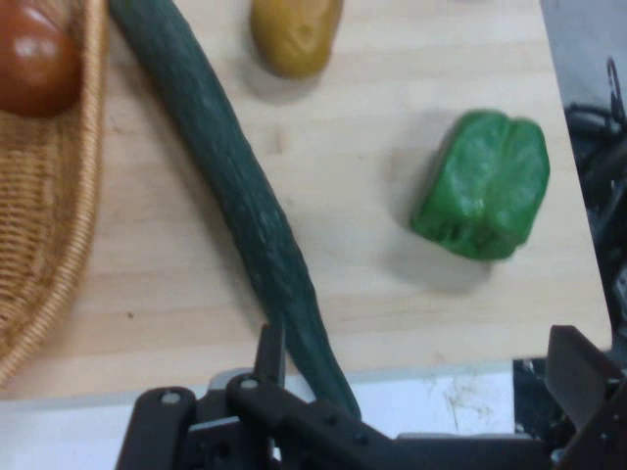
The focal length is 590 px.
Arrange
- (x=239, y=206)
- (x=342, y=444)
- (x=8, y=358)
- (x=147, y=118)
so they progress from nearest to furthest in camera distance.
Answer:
(x=342, y=444) < (x=8, y=358) < (x=239, y=206) < (x=147, y=118)

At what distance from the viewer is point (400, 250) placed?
0.380 m

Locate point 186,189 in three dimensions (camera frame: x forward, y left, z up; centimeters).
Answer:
(38.4, 8.2, 2.9)

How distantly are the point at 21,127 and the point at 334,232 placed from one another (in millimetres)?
210

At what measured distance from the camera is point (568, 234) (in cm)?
38.9

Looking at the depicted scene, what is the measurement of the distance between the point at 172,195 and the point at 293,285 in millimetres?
102

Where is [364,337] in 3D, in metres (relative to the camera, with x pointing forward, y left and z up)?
(0.364, -0.031, -0.063)

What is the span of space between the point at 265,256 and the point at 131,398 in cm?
11.5

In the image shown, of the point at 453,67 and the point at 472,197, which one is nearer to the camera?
the point at 472,197

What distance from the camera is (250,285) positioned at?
36.9cm

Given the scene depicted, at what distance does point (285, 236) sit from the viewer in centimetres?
35.2

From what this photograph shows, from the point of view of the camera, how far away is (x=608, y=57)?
3.529 ft

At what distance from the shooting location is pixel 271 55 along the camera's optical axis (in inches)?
14.71

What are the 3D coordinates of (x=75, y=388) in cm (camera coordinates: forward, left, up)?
(34.9, 13.9, -9.0)

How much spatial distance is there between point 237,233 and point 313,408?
251mm

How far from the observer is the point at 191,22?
1.366 feet

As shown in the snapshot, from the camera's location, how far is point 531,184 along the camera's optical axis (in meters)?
0.333

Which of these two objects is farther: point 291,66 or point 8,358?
point 291,66

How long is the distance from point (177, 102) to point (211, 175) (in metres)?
0.050

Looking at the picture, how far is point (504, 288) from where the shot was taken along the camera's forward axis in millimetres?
377

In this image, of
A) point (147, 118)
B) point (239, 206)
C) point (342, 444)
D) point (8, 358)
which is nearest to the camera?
point (342, 444)

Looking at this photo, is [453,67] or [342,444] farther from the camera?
[453,67]

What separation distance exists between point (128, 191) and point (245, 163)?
8.3cm
